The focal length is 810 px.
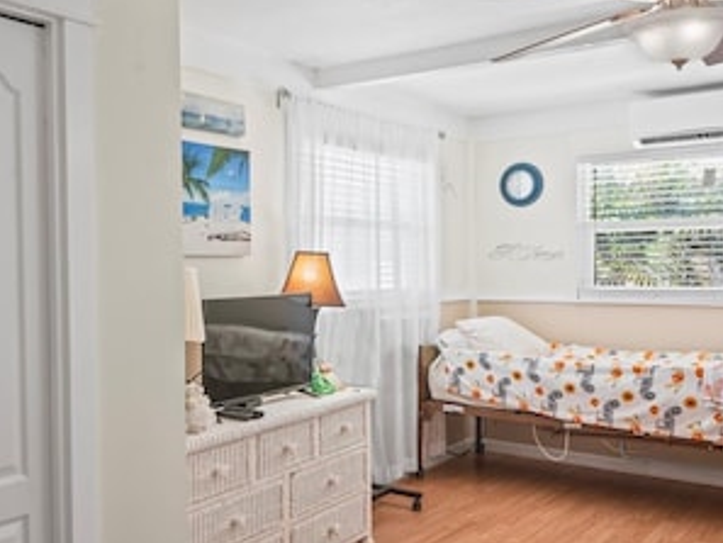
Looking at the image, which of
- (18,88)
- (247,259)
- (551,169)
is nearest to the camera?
(18,88)

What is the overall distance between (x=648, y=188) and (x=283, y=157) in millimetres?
2582

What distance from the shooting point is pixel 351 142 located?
464cm

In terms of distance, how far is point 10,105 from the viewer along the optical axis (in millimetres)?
2023

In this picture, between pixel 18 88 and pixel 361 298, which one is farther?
pixel 361 298

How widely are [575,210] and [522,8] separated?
2.46m

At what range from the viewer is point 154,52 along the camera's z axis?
7.83 feet

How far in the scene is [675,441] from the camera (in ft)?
14.7

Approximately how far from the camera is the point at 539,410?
479 centimetres

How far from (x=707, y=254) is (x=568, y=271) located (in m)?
0.84

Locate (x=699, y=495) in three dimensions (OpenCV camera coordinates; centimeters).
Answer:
(191, 128, 490)

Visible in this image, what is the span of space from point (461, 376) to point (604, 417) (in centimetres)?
85

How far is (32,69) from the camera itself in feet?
6.81

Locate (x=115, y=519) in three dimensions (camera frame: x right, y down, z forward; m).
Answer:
(-0.72, 0.72, 2.29)

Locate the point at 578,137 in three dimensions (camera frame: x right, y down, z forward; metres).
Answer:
(1.43, -0.90, 5.67)

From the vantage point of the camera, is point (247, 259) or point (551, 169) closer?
point (247, 259)

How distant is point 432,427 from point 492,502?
34.3 inches

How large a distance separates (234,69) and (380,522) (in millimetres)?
2418

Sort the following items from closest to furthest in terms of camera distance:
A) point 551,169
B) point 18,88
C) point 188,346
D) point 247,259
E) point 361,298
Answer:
point 18,88 < point 188,346 < point 247,259 < point 361,298 < point 551,169

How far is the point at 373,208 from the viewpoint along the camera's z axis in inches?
190

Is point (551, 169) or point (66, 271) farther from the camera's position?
point (551, 169)

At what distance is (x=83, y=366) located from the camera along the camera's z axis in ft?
7.06

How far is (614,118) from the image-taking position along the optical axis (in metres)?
5.50
